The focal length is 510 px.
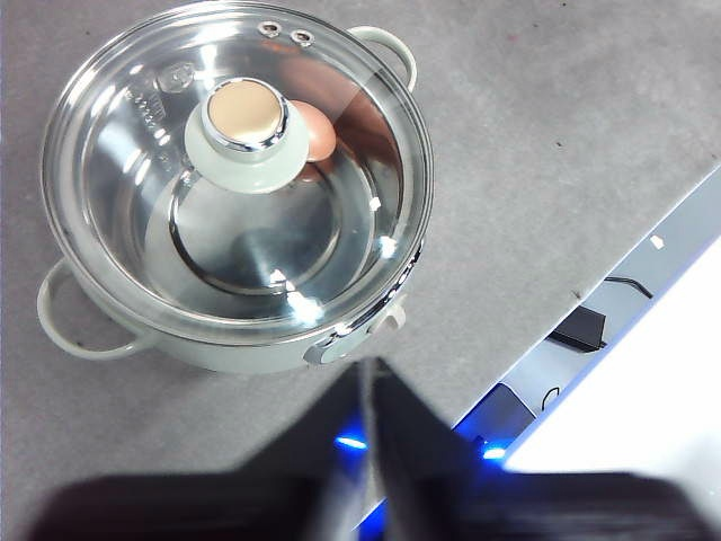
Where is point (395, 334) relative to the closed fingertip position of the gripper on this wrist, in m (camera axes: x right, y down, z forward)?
(0.024, 0.029, 0.322)

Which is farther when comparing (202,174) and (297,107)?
(297,107)

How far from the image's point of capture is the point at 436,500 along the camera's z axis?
61mm

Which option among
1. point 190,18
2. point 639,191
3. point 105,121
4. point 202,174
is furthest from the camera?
point 639,191

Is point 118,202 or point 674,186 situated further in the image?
point 674,186

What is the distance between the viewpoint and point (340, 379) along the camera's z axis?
11.6 centimetres

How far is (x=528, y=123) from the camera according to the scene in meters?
0.542

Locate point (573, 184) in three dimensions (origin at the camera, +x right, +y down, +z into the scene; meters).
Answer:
(0.212, -0.090, 0.530)

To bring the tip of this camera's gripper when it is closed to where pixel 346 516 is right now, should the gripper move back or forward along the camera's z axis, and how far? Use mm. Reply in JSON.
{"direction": "back", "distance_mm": 36}

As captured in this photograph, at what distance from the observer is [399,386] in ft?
0.375

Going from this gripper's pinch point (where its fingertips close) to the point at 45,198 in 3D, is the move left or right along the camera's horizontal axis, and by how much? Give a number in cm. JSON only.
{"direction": "left", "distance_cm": 18.8}

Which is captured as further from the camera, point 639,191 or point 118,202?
point 639,191

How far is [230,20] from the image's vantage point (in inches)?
14.10

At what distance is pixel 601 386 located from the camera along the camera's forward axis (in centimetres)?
47.4

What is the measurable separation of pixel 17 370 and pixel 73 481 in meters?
0.097

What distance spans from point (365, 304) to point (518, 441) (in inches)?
8.99

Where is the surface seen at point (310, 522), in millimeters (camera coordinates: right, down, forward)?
(-7, 32, 65)

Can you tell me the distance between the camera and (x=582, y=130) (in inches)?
21.72

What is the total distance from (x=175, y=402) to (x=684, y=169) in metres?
0.562

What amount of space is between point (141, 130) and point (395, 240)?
7.57 inches

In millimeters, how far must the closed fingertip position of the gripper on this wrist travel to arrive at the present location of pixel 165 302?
209

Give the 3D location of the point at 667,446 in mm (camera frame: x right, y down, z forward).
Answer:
(270, 159, 464)

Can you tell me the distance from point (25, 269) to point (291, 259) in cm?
21.6

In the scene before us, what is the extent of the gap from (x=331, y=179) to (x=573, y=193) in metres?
0.256

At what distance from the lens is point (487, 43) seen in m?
0.561

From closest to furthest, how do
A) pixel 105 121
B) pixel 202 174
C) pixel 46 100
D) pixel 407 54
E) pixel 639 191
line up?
pixel 202 174
pixel 105 121
pixel 407 54
pixel 46 100
pixel 639 191

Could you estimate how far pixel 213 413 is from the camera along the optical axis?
0.411 m
